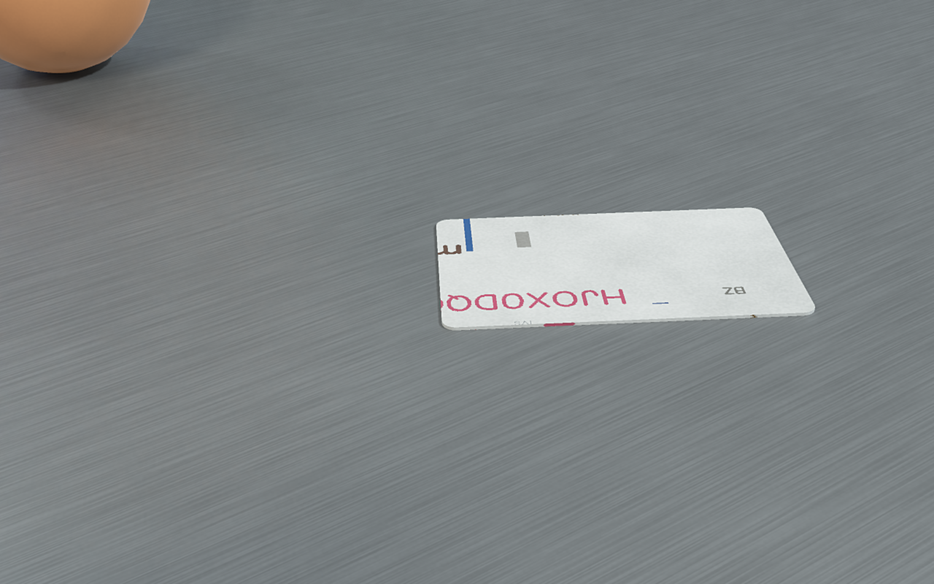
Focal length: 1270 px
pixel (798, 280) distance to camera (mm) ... 301
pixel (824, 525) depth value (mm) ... 227
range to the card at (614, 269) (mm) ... 308
